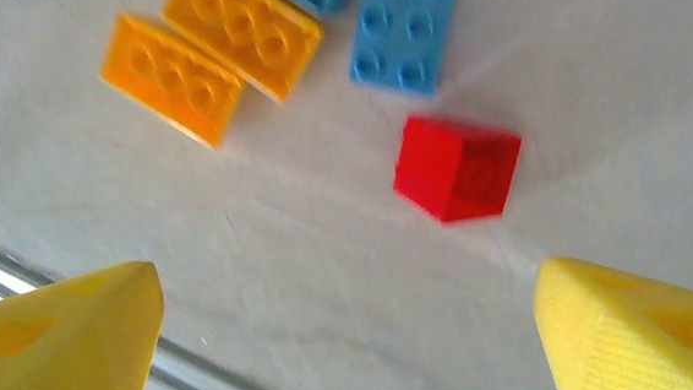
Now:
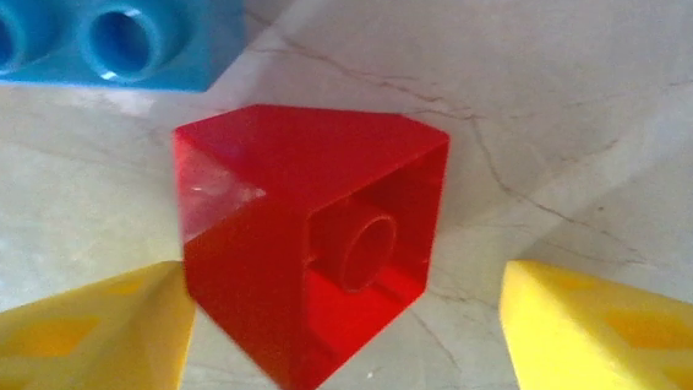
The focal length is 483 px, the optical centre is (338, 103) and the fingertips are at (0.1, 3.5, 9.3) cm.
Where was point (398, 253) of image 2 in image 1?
[492, 185]
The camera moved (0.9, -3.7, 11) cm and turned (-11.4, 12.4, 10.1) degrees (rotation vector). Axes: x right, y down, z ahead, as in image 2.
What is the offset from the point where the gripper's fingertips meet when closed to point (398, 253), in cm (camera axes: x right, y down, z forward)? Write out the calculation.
Same point in image 1: (492, 185)
Lens distortion: small
With the camera's turn undone = (492, 185) rotated by (11.4, -12.4, -10.1) degrees = (385, 69)
Shift in y = 69 − 253 = -184 px
Pixels from centre = 69 − 103 = -34 px
Depth = (focal length × move down − pixels from centre × move ahead) ÷ shift = (483 × (-3.7) − (-34) × 11) ÷ (-184) = (-1787.1 − (-374)) ÷ (-184) = -1413.1 ÷ (-184) = 7.7 cm
Right of the camera = (x − centre x) × depth ÷ focal length = (398 − 338) × 7.7 ÷ 483 = 1.0 cm
Down from the camera = (y − centre y) × depth ÷ focal length = (253 − 103) × 7.7 ÷ 483 = 2.4 cm
Offset = (right, down, depth) − fingertips = (1.0, 2.4, 7.7) − (0.1, 3.5, 9.3) = (0.9, -1.1, -1.6) cm
Between the fingers? maybe
